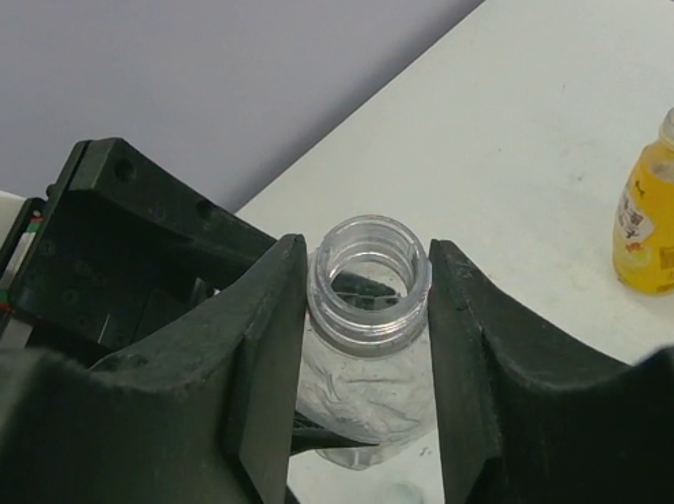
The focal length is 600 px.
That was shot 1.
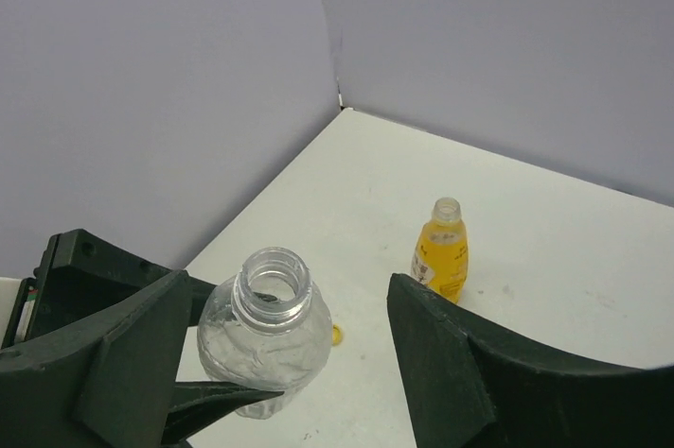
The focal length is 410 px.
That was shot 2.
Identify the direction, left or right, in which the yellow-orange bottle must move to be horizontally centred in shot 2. left
